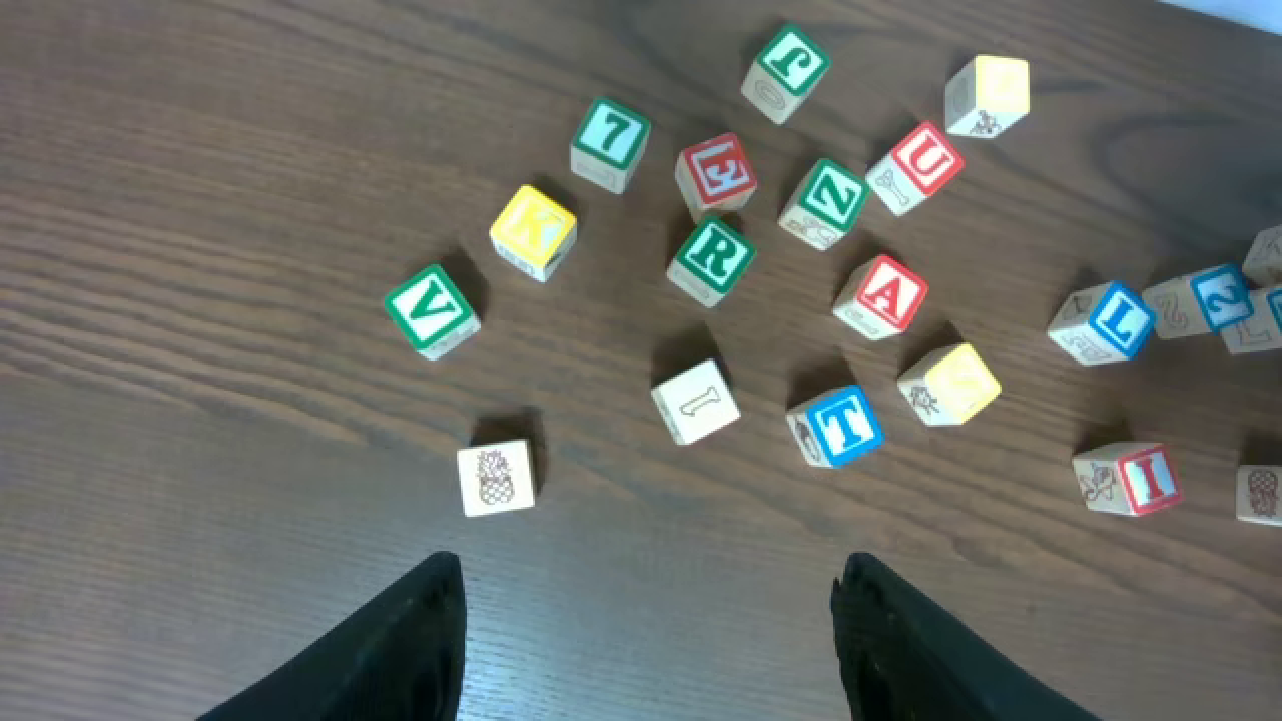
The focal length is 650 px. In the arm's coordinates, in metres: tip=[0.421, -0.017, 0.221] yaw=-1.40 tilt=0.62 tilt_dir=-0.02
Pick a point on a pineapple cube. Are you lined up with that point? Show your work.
Pineapple cube: pixel (493, 477)
Going straight down, the gripper lands at: (580, 500)
Offset right in the image ≈ -0.039 m
Offset up in the image ≈ 0.012 m
Image right, in the arm's axes = (cos(yaw), sin(yaw)) = (cos(-1.40), sin(-1.40)) = (0.170, -0.985)
Image up, in the arm's axes = (-sin(yaw), cos(yaw)) = (0.985, 0.170)
Move = offset right · image right + offset up · image up = -0.039 · (0.170, -0.985) + 0.012 · (0.985, 0.170) = (0.005, 0.040) m
Target = tip + move = (0.421, -0.017) + (0.005, 0.040) = (0.426, 0.023) m
Distance to move = √(0.005² + 0.040²) = 0.040 m
Lined up (within 0.02 m)? 0.040 ≥ 0.02, so no
